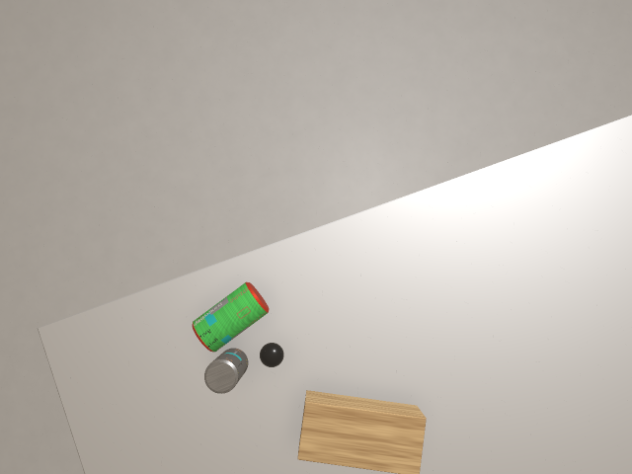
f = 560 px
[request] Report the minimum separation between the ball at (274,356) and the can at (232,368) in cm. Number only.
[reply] 2.4
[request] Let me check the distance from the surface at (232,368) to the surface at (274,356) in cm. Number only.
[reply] 10.8
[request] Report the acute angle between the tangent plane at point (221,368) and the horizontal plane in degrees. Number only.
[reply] 0
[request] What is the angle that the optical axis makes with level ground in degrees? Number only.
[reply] 87
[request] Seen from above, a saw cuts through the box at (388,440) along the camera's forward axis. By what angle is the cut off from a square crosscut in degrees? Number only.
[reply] 8
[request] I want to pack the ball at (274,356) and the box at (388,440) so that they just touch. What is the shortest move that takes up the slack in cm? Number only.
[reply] 6.7
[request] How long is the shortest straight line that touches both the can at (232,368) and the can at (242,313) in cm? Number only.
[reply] 0.9
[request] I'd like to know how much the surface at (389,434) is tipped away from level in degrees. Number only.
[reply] 0
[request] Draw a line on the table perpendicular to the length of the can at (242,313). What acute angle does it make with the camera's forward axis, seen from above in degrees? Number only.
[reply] 37
